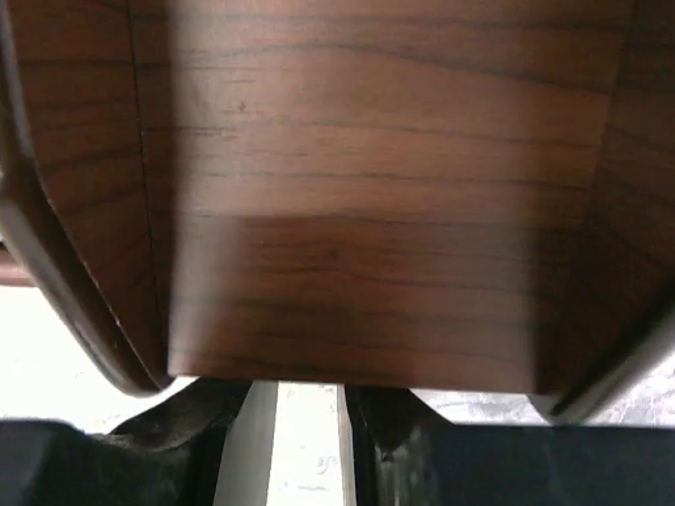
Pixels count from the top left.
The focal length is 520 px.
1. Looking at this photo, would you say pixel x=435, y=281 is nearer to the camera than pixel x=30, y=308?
yes
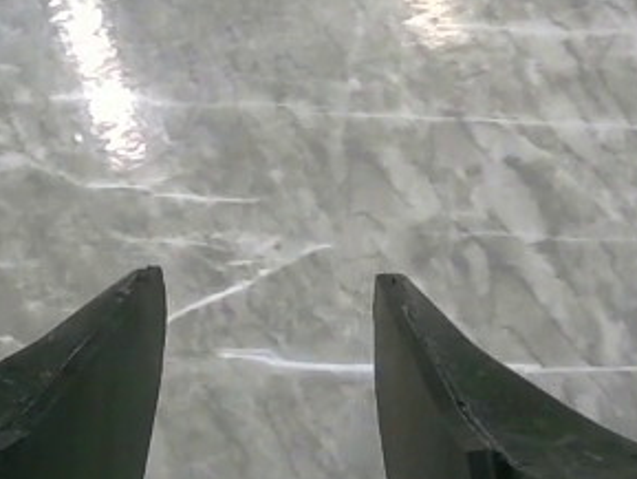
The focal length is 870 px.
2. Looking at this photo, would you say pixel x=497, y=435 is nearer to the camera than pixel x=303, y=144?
yes
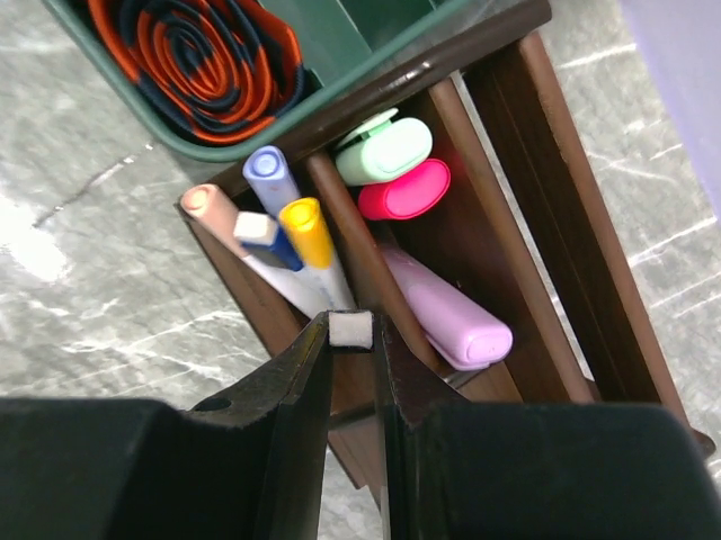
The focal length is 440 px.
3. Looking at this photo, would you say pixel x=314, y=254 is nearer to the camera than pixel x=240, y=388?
no
